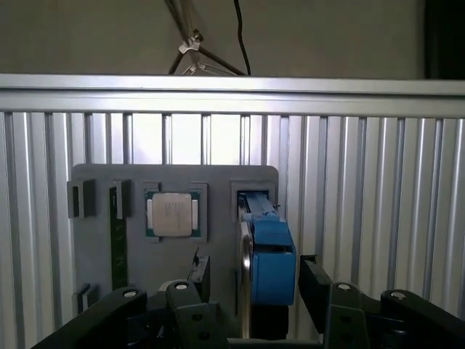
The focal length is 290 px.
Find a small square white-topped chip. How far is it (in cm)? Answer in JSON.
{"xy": [171, 207], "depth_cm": 26.9}
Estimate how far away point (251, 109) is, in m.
0.284
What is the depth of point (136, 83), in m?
0.281
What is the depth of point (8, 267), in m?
0.296
